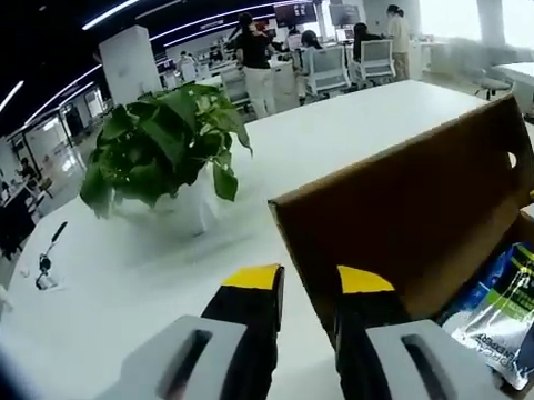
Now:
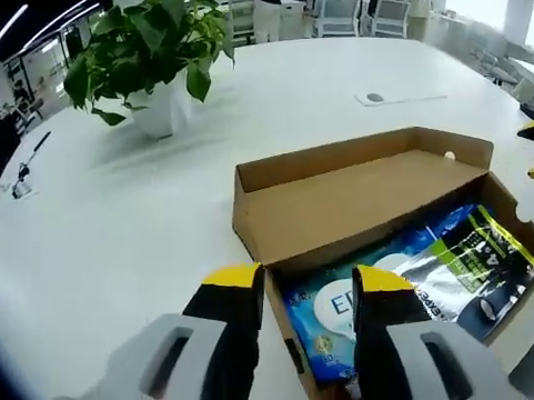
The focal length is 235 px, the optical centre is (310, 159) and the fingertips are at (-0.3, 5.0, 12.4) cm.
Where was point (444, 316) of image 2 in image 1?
[508, 351]
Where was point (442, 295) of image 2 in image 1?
[503, 335]
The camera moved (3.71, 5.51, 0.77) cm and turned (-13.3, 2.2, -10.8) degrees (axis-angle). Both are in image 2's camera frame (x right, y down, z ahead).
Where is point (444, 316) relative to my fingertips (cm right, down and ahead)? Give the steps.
In image 1: (508, 351)
Lens distortion: too large to triangulate
Estimated depth ≈ 14.5 cm
Right of the camera ≈ 11.6 cm
Down from the camera ≈ 13.6 cm
From the fingertips = (right, down, depth) - fingertips = (11.6, 13.6, 14.5) - (-0.3, 5.0, 12.4) = (11.9, 8.6, 2.1) cm
Would closing now pinch that exact spot? no
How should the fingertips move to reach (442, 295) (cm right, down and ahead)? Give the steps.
In image 1: (503, 335)
Lens distortion: too large to triangulate
Estimated depth ≈ 16.3 cm
Right of the camera ≈ 12.1 cm
Down from the camera ≈ 12.4 cm
From the fingertips = (right, down, depth) - fingertips = (12.1, 12.4, 16.3) - (-0.3, 5.0, 12.4) = (12.4, 7.4, 3.9) cm
Would closing now pinch that exact spot? no
